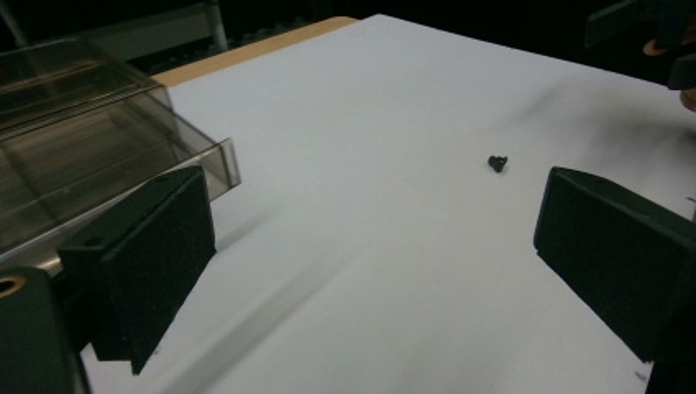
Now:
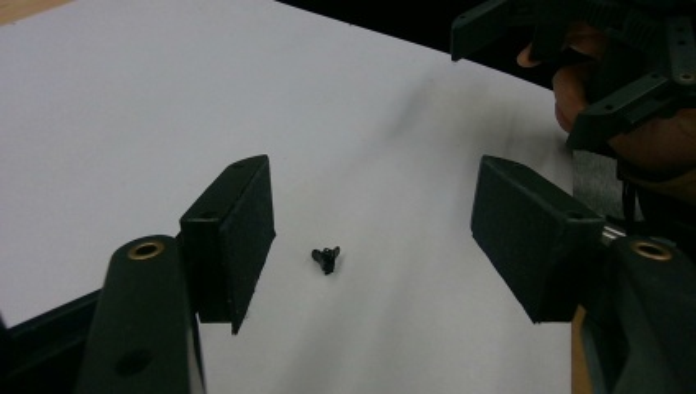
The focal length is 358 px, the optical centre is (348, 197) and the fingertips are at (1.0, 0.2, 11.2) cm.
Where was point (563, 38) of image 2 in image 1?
[684, 32]
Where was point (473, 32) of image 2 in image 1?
[605, 22]
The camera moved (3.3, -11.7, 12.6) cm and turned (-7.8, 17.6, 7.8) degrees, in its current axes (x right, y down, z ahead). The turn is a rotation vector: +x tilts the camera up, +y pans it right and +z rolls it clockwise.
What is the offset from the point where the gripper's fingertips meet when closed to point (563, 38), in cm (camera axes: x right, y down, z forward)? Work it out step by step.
In image 1: (684, 32)
Lens distortion: small
Corrected for the turn = (684, 32) rotated by (7.8, -17.6, -7.8) degrees = (512, -24)
Parallax in y = -24 - 38 = -62 px
Pixels from centre = -24 - 197 = -221 px
Depth = (focal length · move down - pixels from centre · move ahead) / parallax = (358 · (-11.7) - (-221) · 12.6) / (-62) = (-4188.6 - (-2784.6)) / (-62) = -1404 / (-62) = 22.6 cm
Right of the camera ≈ 13.7 cm
Down from the camera ≈ -10.2 cm
From the fingertips = (right, down, depth) - fingertips = (13.7, -10.2, 22.6) - (1.0, 0.2, 11.2) = (12.7, -10.4, 11.4) cm
Between the fingers? no
